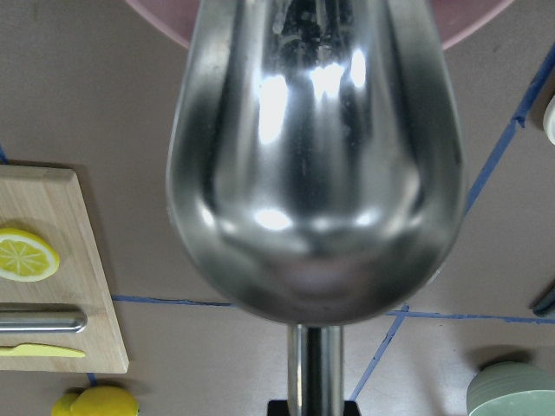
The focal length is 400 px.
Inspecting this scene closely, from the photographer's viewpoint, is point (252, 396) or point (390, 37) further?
point (252, 396)

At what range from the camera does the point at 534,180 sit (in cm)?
34.6

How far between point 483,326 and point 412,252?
1.593ft

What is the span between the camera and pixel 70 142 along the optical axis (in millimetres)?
310

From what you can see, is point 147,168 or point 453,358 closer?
point 147,168

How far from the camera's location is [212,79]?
0.10 m

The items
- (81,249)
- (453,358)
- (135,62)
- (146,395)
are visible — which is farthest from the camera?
(146,395)

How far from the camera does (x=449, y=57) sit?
0.892 feet

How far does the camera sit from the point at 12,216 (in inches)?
13.30

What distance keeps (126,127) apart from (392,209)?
10.18 inches

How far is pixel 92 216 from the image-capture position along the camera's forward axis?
363 millimetres

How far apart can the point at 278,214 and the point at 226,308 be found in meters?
0.40

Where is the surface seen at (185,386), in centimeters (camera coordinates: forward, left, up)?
(60.3, 14.1, -27.2)

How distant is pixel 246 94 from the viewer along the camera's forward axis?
0.302 ft

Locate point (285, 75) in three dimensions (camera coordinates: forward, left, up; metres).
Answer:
(0.090, -0.002, 0.029)

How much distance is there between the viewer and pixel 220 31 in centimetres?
9.6

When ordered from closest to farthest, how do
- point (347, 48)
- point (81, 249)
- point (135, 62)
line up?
point (347, 48), point (135, 62), point (81, 249)

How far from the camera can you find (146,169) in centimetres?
32.9

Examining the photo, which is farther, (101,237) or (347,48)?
(101,237)

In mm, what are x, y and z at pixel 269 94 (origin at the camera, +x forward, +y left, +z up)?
(91, 2, 25)

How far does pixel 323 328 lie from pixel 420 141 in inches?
2.11

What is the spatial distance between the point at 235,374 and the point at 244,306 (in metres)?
0.53

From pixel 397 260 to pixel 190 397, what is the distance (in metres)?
0.63
